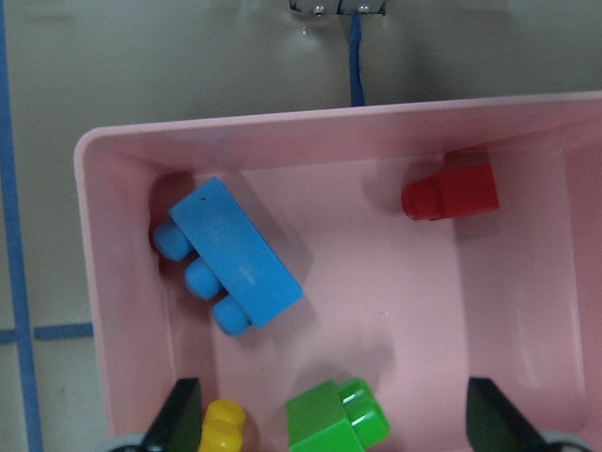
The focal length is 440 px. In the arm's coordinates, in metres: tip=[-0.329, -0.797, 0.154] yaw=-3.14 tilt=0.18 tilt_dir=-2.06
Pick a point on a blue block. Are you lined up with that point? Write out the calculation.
Blue block: pixel (210, 225)
Spot straight below the gripper: (305, 317)
Gap right in the image: about -0.061 m
Gap up in the image: about 0.065 m
Image right, in the arm's axes = (cos(yaw), sin(yaw)) = (cos(-3.14), sin(-3.14)) = (-1.000, -0.002)
Image up, in the arm's axes = (-sin(yaw), cos(yaw)) = (0.002, -1.000)
Move = gap right * image right + gap up * image up = -0.061 * (-1.000, -0.002) + 0.065 * (0.002, -1.000) = (0.061, -0.065) m
Target = tip + move = (-0.329, -0.797) + (0.061, -0.065) = (-0.268, -0.862) m
Length of the move = sqrt(0.061^2 + (-0.065)^2) = 0.089 m
Lined up (within 0.02 m)? 0.089 >= 0.02, so no
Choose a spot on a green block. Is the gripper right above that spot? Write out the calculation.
Green block: pixel (333, 418)
Spot straight below the gripper: (305, 317)
Gap right in the image: about 0.012 m
Gap up in the image: about -0.051 m
Image right, in the arm's axes = (cos(yaw), sin(yaw)) = (cos(-3.14), sin(-3.14)) = (-1.000, -0.002)
Image up, in the arm's axes = (-sin(yaw), cos(yaw)) = (0.002, -1.000)
Move = gap right * image right + gap up * image up = 0.012 * (-1.000, -0.002) + (-0.051) * (0.002, -1.000) = (-0.012, 0.051) m
Target = tip + move = (-0.329, -0.797) + (-0.012, 0.051) = (-0.341, -0.746) m
Length of the move = sqrt((-0.012)^2 + 0.051^2) = 0.052 m
Lined up (within 0.02 m)? 0.052 >= 0.02, so no
